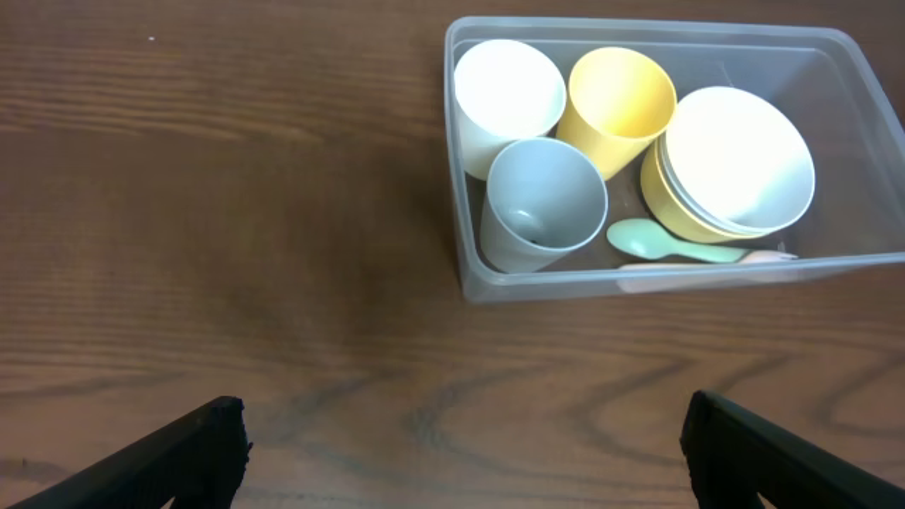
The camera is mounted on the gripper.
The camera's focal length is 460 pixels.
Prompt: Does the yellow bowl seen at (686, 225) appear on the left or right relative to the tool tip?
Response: Right

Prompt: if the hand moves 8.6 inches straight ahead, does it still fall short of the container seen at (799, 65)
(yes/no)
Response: Yes

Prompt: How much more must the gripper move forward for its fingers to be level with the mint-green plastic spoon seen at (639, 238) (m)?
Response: 0.259 meters

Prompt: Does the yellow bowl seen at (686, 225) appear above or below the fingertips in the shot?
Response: Above

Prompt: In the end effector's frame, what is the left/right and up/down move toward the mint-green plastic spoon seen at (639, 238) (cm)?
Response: Right by 14.5 centimeters; down by 7.5 centimeters

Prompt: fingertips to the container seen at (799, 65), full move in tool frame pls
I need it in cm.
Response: Right by 27.1 centimeters; up by 4.9 centimeters; forward by 31.8 centimeters

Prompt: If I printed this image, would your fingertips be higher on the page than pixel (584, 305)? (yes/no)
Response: No

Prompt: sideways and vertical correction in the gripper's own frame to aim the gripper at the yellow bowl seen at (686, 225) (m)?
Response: Right by 0.173 meters; down by 0.058 meters

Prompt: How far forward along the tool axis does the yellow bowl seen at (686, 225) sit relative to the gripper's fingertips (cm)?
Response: 24.7 centimeters

